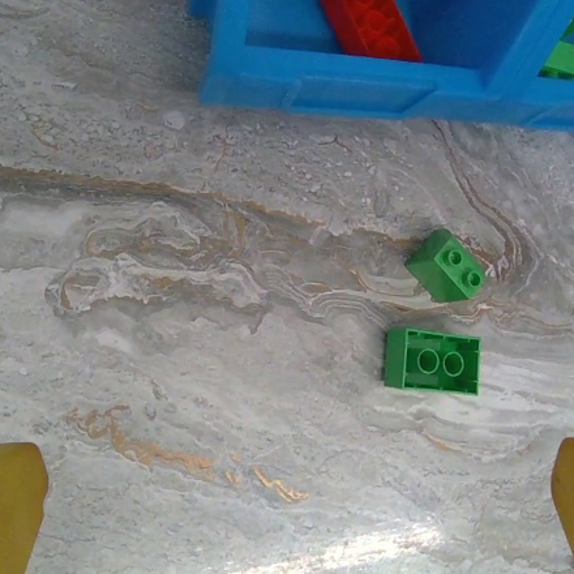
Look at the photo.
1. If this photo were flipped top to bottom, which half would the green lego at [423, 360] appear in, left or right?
Right
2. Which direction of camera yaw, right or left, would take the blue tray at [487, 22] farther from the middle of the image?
Left
